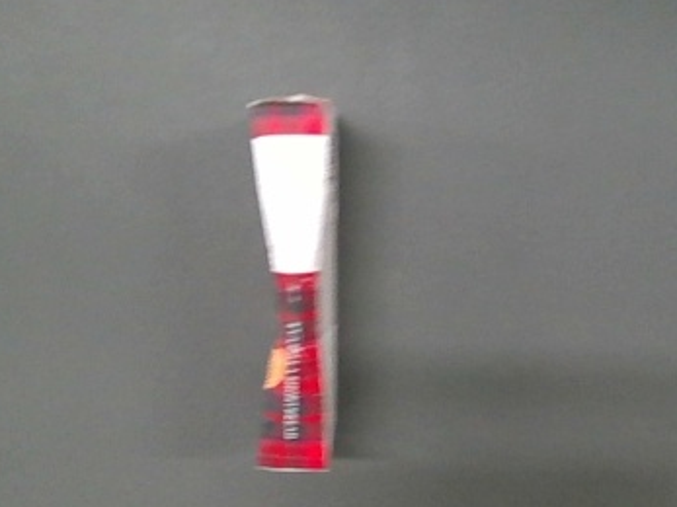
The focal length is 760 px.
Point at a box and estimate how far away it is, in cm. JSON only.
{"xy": [293, 289], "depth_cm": 42.1}
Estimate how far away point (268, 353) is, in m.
0.54
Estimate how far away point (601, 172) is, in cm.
50.5
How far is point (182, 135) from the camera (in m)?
0.51
